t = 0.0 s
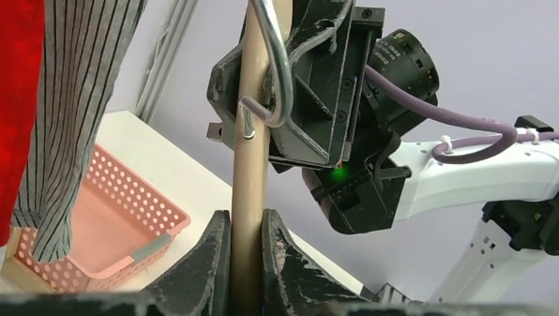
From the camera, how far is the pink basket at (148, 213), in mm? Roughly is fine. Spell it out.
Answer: six hundred forty-eight millimetres
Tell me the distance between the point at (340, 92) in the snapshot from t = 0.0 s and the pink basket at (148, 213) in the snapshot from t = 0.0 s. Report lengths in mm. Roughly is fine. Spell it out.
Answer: five hundred fourteen millimetres
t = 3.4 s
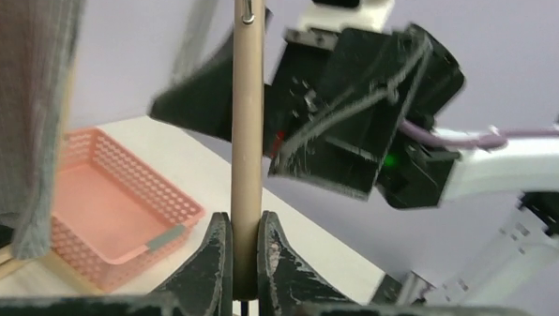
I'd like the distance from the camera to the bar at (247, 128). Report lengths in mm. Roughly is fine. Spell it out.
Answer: one hundred thirty-three millimetres
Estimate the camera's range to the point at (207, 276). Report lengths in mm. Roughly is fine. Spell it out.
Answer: eighty-six millimetres
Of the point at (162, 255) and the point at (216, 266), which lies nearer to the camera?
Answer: the point at (216, 266)
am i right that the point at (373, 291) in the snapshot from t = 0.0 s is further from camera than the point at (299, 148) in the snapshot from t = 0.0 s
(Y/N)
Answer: Y
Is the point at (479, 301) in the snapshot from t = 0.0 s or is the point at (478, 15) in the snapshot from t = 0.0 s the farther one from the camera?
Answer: the point at (478, 15) in the snapshot from t = 0.0 s
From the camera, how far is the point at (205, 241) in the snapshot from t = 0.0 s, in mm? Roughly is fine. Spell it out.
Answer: one hundred eight millimetres
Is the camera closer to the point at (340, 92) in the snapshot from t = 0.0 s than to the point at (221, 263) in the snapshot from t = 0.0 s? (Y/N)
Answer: N
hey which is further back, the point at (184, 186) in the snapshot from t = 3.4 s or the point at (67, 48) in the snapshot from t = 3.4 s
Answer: the point at (184, 186) in the snapshot from t = 3.4 s
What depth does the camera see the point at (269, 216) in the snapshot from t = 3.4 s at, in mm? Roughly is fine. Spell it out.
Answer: one hundred thirty-two millimetres
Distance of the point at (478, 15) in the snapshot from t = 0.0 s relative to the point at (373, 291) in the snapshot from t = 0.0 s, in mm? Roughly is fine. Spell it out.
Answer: six hundred four millimetres
